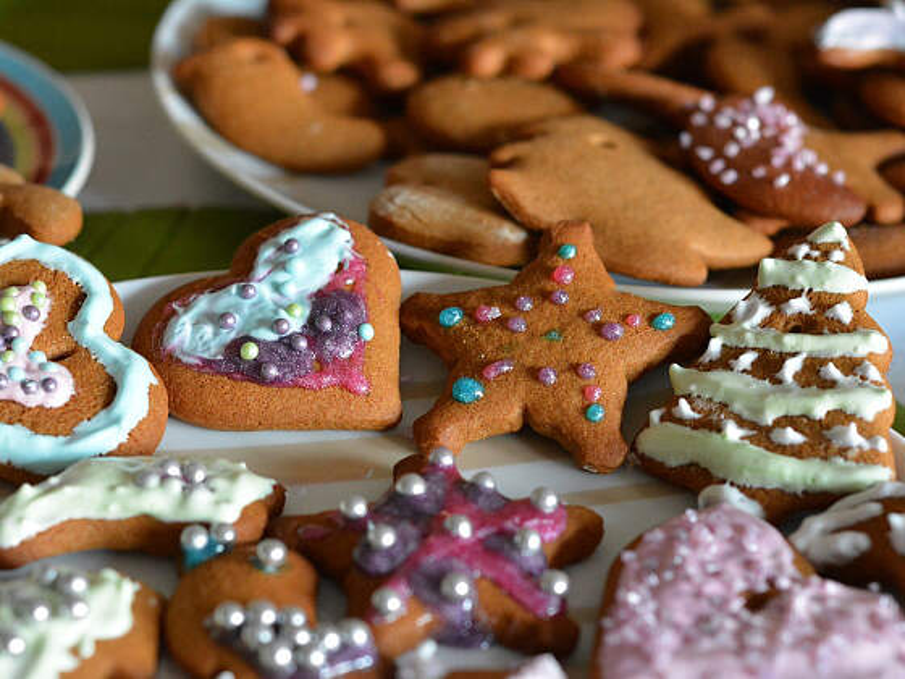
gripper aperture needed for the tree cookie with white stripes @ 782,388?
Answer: Around 59 mm.
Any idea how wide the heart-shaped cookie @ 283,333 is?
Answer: Around 56 mm.
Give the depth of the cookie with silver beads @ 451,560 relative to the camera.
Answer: Around 304 mm.
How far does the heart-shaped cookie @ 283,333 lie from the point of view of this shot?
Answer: Around 350 mm.
